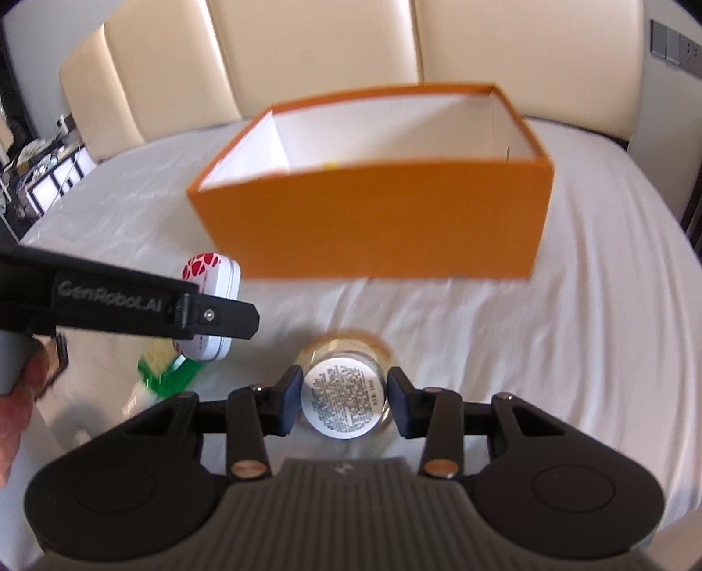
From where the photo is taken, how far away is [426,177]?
0.18 m

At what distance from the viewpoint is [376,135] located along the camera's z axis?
0.36 m

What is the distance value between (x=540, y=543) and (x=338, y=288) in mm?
244

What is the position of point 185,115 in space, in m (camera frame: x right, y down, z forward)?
(-0.469, -0.513, 0.717)

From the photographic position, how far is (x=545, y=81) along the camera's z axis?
0.42 meters

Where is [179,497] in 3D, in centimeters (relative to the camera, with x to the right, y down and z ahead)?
(-3.1, 3.5, 4.5)

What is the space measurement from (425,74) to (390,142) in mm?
292

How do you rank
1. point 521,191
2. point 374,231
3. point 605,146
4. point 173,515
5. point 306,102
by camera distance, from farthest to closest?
point 605,146, point 306,102, point 374,231, point 521,191, point 173,515

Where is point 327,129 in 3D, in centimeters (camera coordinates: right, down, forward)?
(-3.2, -20.9, 36.4)

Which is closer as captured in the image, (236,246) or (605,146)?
(236,246)

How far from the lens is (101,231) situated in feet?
1.54

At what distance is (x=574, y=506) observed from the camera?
0.04 meters

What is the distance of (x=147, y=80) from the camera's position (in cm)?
63.3

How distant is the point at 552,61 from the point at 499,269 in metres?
0.50

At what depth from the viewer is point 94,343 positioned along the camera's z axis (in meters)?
0.28

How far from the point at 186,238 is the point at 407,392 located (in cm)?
37.1

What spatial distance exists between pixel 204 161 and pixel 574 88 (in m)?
0.73

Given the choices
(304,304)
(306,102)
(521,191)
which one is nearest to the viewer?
(521,191)

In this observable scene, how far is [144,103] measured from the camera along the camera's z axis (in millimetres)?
703

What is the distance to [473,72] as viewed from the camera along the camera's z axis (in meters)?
0.47

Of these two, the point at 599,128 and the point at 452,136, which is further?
the point at 599,128

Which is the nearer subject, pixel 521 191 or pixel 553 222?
pixel 521 191

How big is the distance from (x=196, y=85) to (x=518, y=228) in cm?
83.5
